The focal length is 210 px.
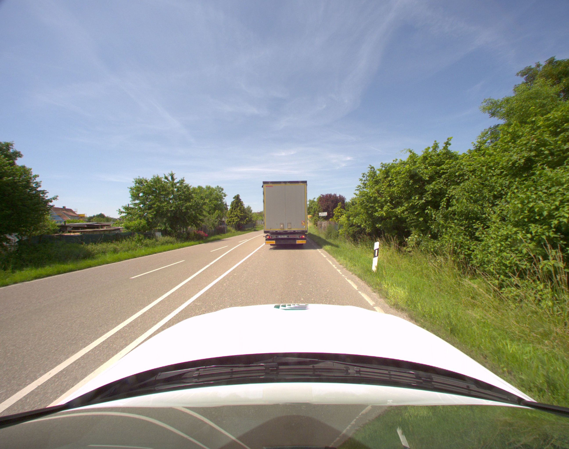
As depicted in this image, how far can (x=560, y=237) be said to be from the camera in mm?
3564

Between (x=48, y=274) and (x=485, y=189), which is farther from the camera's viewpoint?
(x=48, y=274)

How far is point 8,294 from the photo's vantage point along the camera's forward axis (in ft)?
17.4

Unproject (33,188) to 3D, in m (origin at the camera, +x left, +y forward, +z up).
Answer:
(11.75, 9.82, 1.58)

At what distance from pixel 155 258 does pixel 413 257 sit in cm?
1132

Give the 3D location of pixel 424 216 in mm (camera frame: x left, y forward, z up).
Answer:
(-4898, 7693, 230)

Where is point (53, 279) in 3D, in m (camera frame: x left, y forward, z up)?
(7.66, 6.95, -1.82)

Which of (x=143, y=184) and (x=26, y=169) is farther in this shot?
(x=143, y=184)

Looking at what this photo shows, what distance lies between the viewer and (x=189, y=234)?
79.6 ft

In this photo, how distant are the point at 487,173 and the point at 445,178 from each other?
3.33 ft

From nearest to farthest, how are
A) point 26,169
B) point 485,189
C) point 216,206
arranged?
point 485,189, point 26,169, point 216,206

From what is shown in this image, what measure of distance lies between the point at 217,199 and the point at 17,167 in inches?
1960

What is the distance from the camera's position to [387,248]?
25.8 feet

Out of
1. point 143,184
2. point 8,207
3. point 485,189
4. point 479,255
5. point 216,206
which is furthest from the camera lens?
point 216,206

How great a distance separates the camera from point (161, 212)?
20.3m

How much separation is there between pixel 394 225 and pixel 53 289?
1230 centimetres

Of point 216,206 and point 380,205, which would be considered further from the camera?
point 216,206

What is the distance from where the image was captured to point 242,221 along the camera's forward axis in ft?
140

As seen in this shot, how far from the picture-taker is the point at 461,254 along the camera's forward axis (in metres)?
5.43

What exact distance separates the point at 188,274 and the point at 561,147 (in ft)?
32.4

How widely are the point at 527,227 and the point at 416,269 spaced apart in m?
3.27

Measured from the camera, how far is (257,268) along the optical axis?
24.2 feet

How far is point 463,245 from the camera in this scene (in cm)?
541
